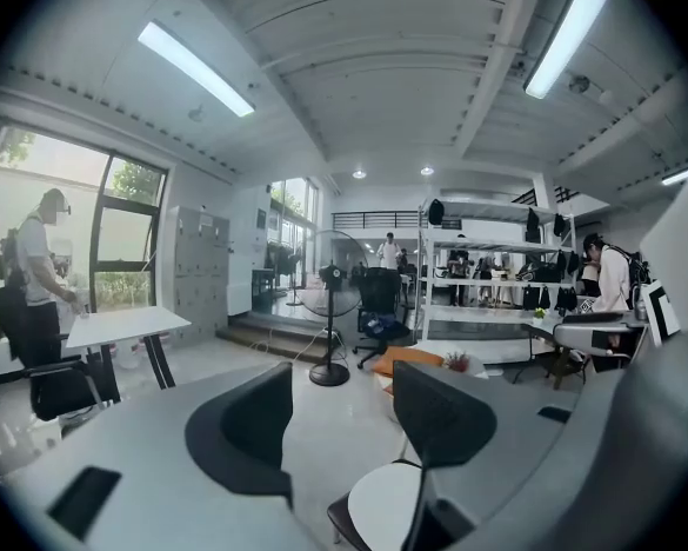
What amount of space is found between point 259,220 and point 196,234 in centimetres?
201.0

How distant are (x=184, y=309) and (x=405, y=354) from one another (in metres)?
2.86

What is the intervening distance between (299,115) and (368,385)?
119.88 inches

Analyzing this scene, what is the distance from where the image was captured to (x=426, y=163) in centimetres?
225.8

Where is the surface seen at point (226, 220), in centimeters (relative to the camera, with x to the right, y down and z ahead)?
(-199.2, -92.8, 265.6)

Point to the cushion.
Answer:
[383,518]

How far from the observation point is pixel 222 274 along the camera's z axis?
2675 mm

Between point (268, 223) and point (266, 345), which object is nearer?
point (266, 345)

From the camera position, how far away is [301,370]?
6.153 feet

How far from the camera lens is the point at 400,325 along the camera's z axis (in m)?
2.12

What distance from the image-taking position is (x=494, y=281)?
5.425 ft

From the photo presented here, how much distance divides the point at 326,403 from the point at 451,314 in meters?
1.58

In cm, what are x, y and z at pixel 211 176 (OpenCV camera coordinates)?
(-241.0, -180.3, 256.5)

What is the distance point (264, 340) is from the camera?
2368 millimetres

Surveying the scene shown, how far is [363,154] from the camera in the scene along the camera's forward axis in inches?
97.31

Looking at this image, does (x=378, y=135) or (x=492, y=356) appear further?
(x=378, y=135)

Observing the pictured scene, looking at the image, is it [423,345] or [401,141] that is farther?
[401,141]

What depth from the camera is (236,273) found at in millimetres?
2975
